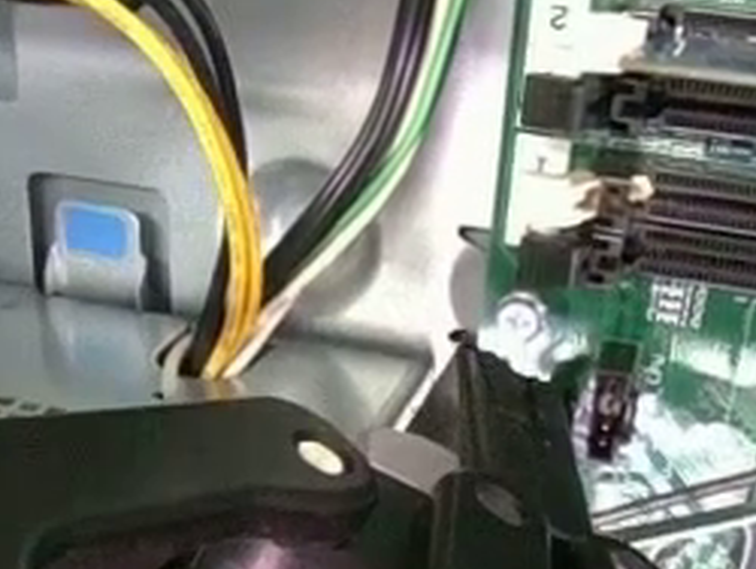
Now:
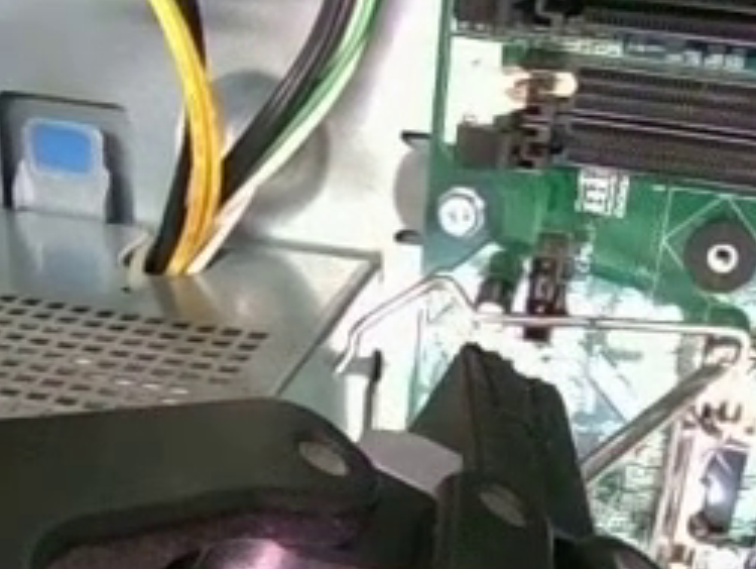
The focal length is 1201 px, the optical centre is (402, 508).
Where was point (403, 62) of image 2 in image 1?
[464, 157]
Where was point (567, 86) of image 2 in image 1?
[642, 191]
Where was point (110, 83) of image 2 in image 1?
[148, 165]
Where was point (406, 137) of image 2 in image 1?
[464, 232]
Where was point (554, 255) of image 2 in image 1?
[623, 372]
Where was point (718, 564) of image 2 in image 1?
out of view
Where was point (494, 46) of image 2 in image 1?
[563, 144]
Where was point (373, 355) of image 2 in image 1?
hidden
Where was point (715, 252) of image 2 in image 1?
out of view
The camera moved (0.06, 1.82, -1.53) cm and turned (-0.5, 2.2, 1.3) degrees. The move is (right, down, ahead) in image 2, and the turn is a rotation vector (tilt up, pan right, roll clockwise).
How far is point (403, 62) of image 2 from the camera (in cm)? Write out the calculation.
Same point in image 1: (464, 157)
Lens distortion: small
With the camera's turn undone = (464, 157) rotated by (0.5, -2.2, -1.3) degrees = (410, 145)
Parallax in y = 145 - 62 = 83 px
Pixels from centre = 145 - 508 = -363 px
Depth = (focal length · move down - pixels from centre · move ahead) / parallax = (1201 · 1.82 - (-363) · (-1.53)) / 83 = (2185.82 - 555.39) / 83 = 1630.43 / 83 = 19.6 cm
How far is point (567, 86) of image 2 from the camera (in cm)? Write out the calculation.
Same point in image 1: (642, 191)
Lens distortion: small
With the camera's turn undone = (642, 191) rotated by (0.5, -2.2, -1.3) degrees = (588, 177)
Parallax in y = 177 - 86 = 91 px
Pixels from centre = 177 - 508 = -331 px
Depth = (focal length · move down - pixels from centre · move ahead) / parallax = (1201 · 1.82 - (-331) · (-1.53)) / 91 = (2185.82 - 506.43) / 91 = 1679.39 / 91 = 18.5 cm
